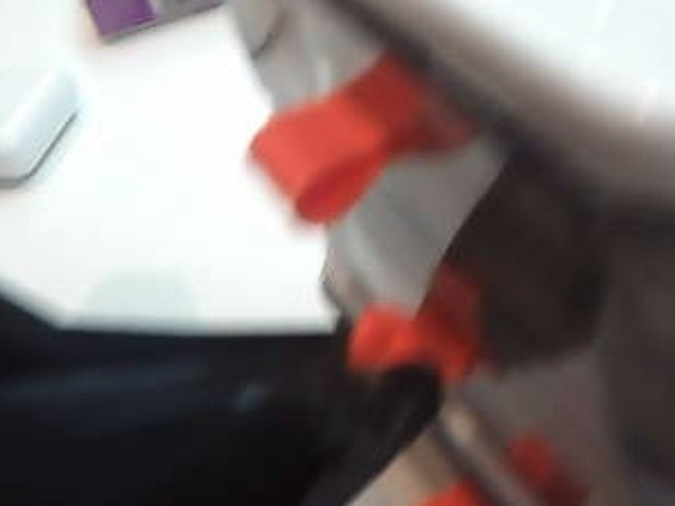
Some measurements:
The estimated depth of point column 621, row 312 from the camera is 10.2 centimetres.
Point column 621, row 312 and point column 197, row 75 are 32.8 centimetres apart.
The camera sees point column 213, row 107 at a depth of 39.0 centimetres.
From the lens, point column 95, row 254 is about 34.2 centimetres away.
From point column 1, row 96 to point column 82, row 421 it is 27.4 centimetres.
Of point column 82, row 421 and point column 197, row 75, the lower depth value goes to point column 82, row 421.
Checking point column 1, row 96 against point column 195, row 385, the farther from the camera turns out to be point column 1, row 96.
